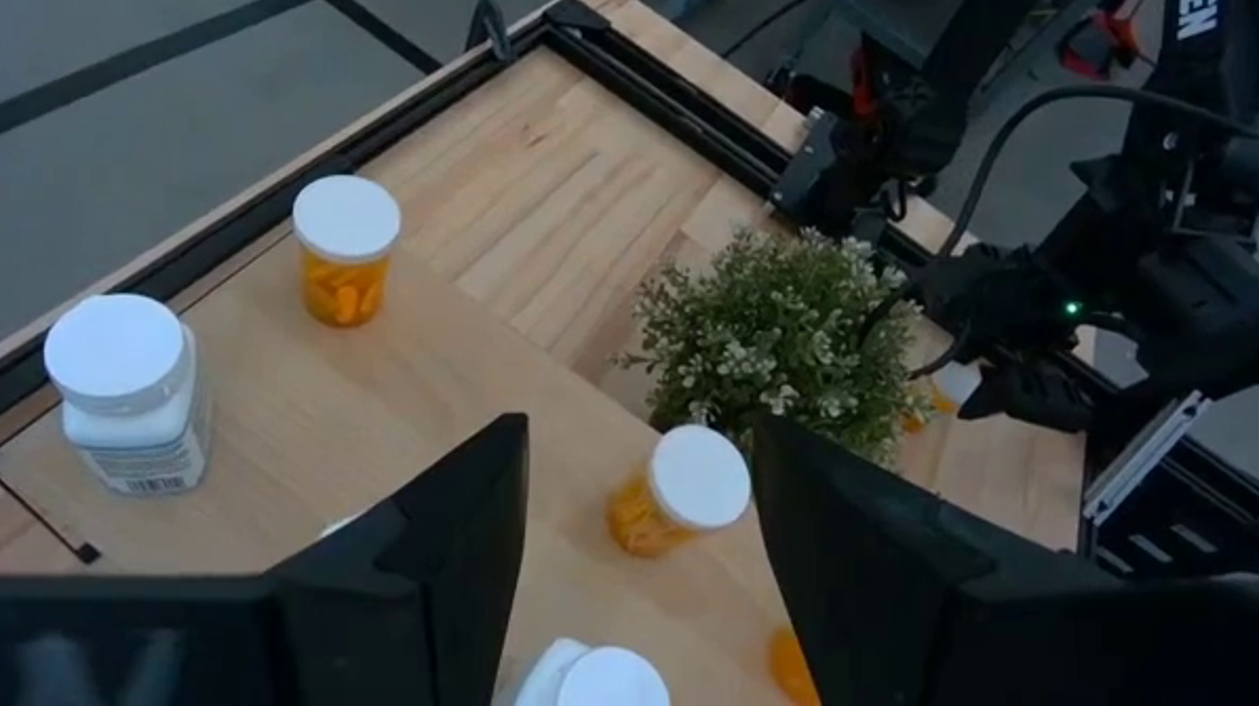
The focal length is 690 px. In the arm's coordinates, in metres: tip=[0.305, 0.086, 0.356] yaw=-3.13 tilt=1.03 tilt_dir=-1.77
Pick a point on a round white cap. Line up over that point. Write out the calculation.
Round white cap: pixel (117, 359)
Going straight down, the gripper lands at: (439, 687)
Error right in the image: about -0.128 m
Error up in the image: about 0.074 m
Image right, in the arm's axes = (cos(yaw), sin(yaw)) = (cos(-3.13), sin(-3.13)) = (-1.000, -0.012)
Image up, in the arm's axes = (-sin(yaw), cos(yaw)) = (0.012, -1.000)
Move = error right * image right + error up * image up = -0.128 * (-1.000, -0.012) + 0.074 * (0.012, -1.000) = (0.129, -0.072) m
New position = tip + move = (0.305, 0.086) + (0.129, -0.072) = (0.434, 0.014) m
Distance to move = sqrt(0.129^2 + (-0.072)^2) = 0.148 m
Already lined up (within 0.02 m)? 0.148 >= 0.02, so no
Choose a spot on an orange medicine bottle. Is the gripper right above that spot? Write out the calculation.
Orange medicine bottle: pixel (684, 498)
Going straight down, the gripper lands at: (439, 687)
Error right in the image: about 0.082 m
Error up in the image: about 0.065 m
Image right, in the arm's axes = (cos(yaw), sin(yaw)) = (cos(-3.13), sin(-3.13)) = (-1.000, -0.012)
Image up, in the arm's axes = (-sin(yaw), cos(yaw)) = (0.012, -1.000)
Move = error right * image right + error up * image up = 0.082 * (-1.000, -0.012) + 0.065 * (0.012, -1.000) = (-0.081, -0.066) m
New position = tip + move = (0.305, 0.086) + (-0.081, -0.066) = (0.224, 0.020) m
Distance to move = sqrt((-0.081)^2 + (-0.066)^2) = 0.104 m
Lined up (within 0.02 m)? 0.104 >= 0.02, so no
